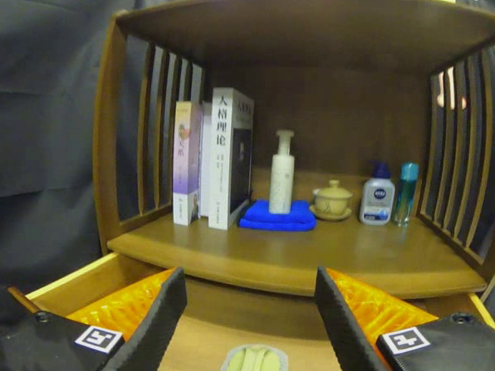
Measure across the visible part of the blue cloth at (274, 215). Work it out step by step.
True size ≈ 12.3 cm
Endpoints: (243, 215), (314, 216)
Size in pixels = √((314 − 243)² + (216 − 215)²) = 71 px
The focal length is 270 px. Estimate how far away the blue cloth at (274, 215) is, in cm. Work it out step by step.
Depth = focal length × true size ÷ size in pixels = 270 × 12.3 ÷ 71 = 46.8 cm
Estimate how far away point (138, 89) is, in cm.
99.0
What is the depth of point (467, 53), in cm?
31.8
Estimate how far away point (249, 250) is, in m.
0.373
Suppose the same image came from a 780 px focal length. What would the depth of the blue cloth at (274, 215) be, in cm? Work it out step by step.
Depth = focal length × true size ÷ size in pixels = 780 × 12.3 ÷ 71 = 135.1 cm
